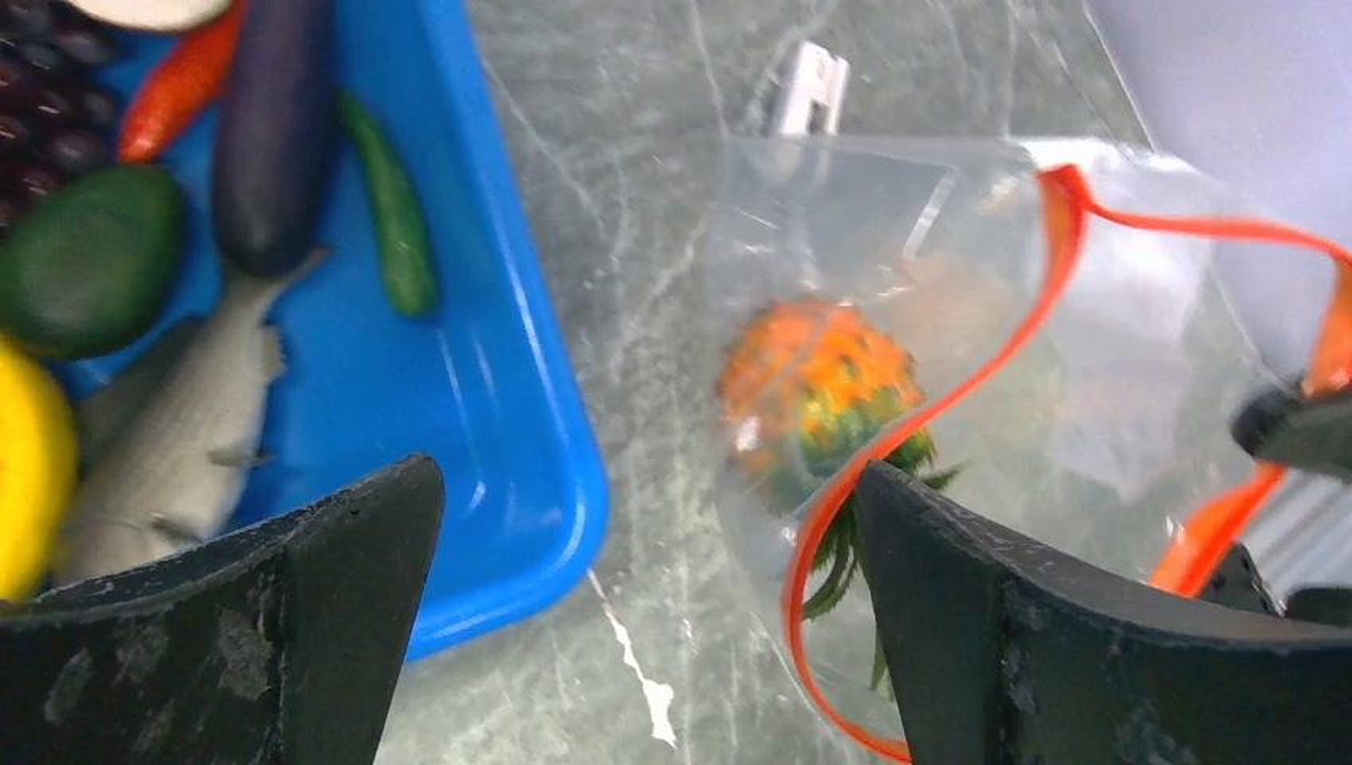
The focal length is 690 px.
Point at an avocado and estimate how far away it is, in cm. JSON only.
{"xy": [91, 254], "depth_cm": 28.2}
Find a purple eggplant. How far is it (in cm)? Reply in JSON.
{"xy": [275, 128], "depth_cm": 31.8}
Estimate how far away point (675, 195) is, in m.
0.439
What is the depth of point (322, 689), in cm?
9.9
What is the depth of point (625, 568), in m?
0.389
